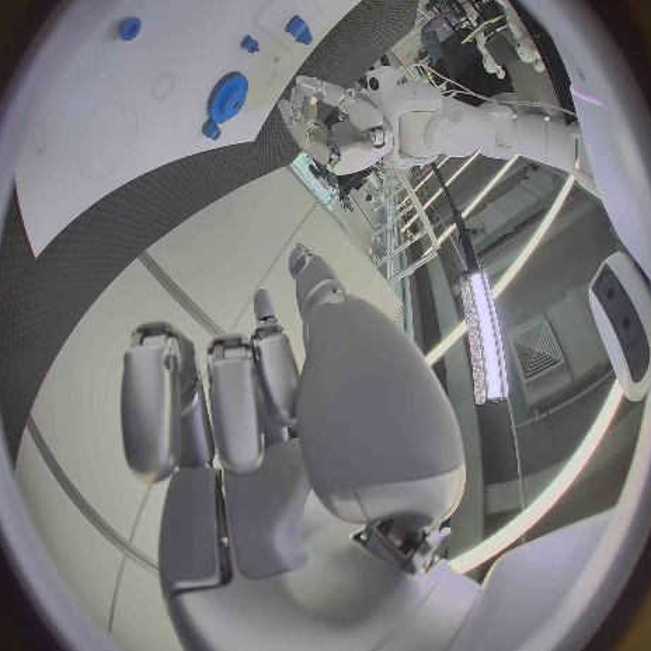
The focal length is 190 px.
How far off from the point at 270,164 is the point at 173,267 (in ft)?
1.46

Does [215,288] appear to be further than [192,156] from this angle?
Yes

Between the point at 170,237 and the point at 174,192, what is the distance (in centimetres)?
47.6

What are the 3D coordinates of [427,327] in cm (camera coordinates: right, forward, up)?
(118.6, 203.0, -2.2)

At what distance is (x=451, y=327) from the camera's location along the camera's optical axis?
1863 millimetres

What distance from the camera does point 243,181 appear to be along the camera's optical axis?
0.42 m

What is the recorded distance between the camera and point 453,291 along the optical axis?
2.04m

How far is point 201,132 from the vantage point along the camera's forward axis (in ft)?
0.55

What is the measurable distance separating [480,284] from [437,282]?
195.7 centimetres

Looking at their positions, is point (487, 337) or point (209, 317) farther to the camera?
point (209, 317)

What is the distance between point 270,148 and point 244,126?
0.627 ft

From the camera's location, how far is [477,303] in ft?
1.66

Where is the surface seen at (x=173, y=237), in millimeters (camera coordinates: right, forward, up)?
(-560, 534, 259)

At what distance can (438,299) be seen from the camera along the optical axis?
209.2 cm

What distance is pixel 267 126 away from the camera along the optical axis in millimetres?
305

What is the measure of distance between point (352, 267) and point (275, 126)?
0.81 metres

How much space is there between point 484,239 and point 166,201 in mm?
3380

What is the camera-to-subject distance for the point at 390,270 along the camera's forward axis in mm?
2215

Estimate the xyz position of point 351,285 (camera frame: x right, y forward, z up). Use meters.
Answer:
(0.151, 1.090, 0.186)

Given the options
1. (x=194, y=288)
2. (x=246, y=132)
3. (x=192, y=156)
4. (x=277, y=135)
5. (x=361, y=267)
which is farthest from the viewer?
(x=361, y=267)

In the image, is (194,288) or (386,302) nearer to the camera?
(194,288)

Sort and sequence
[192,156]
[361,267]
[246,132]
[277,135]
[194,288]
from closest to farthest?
[192,156] → [246,132] → [277,135] → [194,288] → [361,267]

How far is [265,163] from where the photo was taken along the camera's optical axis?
1.517 feet
